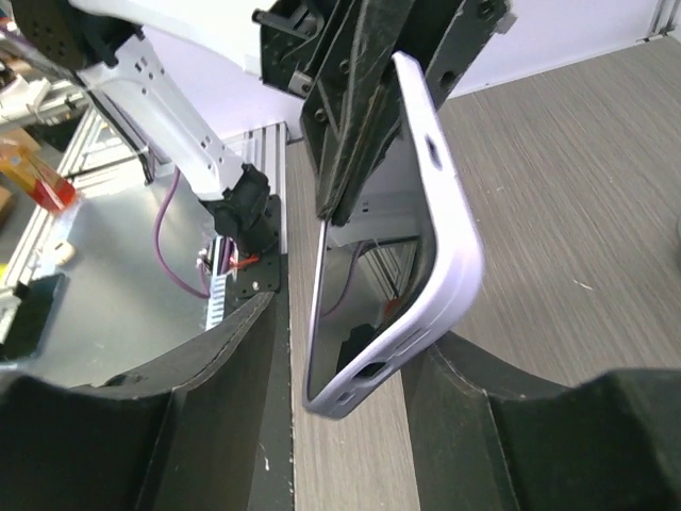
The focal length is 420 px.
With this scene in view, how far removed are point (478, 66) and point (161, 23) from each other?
0.619 meters

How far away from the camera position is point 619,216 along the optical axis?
53.5cm

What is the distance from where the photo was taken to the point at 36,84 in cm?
123.8

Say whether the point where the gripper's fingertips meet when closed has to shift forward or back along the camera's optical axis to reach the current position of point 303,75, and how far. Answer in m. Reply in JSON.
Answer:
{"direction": "forward", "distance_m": 0.085}

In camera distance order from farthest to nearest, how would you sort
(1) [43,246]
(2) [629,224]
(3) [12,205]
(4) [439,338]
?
1. (3) [12,205]
2. (1) [43,246]
3. (2) [629,224]
4. (4) [439,338]

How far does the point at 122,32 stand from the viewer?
15.94 inches

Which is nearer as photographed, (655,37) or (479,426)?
(479,426)

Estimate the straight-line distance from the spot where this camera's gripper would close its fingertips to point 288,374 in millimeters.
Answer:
408

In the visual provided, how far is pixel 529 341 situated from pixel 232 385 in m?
0.458

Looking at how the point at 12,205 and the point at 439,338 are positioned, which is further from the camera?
the point at 12,205

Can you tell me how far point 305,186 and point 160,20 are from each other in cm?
41.0

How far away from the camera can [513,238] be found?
0.558 meters

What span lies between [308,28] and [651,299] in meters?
0.462

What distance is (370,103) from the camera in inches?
7.27

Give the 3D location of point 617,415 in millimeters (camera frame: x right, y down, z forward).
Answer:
(24, 14, 36)

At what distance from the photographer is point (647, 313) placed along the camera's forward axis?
458 millimetres

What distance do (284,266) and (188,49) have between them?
0.427 meters

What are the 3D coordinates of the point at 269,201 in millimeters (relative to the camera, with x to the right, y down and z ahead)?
(-122, -90, 703)

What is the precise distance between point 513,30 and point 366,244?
75.5 cm

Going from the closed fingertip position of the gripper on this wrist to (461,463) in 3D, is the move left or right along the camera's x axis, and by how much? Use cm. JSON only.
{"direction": "right", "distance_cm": 2.3}

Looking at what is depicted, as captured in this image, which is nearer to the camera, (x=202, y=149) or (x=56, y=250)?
(x=202, y=149)

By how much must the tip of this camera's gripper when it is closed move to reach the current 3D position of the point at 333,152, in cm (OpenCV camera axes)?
(-0.1, -6.8, 5.4)

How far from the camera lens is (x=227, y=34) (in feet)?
1.039

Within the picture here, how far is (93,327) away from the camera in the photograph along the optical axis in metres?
0.665

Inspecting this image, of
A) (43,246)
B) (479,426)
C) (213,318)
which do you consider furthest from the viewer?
(43,246)

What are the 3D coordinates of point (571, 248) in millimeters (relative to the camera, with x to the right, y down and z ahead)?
(293, -8, 527)

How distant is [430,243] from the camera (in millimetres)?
95
